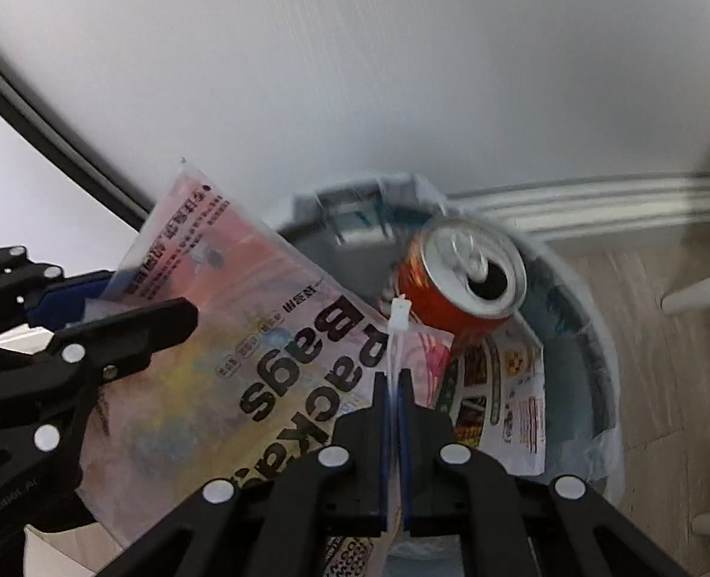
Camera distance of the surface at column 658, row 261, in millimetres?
431 mm or so.

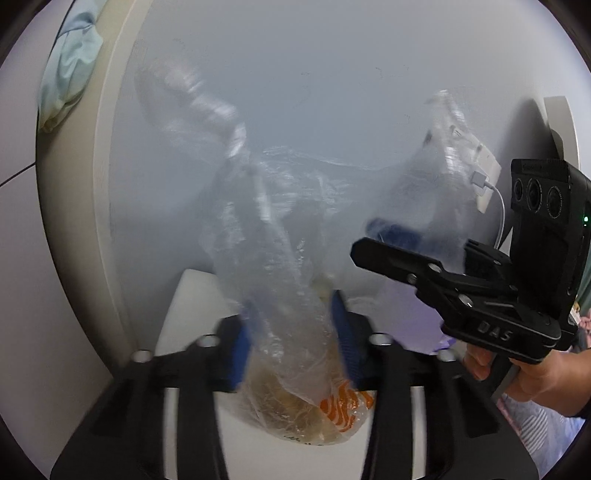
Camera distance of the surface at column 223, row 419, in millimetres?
131 mm or so.

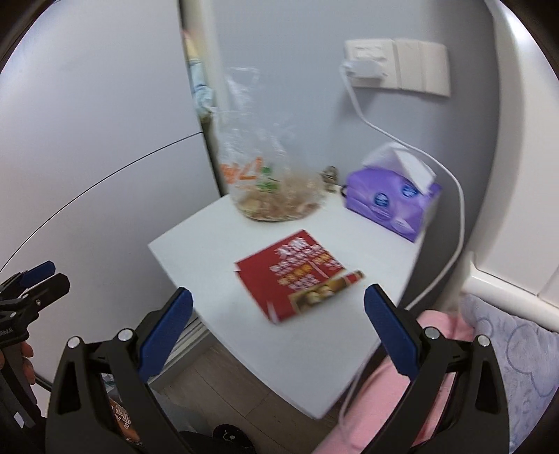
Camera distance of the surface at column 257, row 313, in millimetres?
218 mm or so.

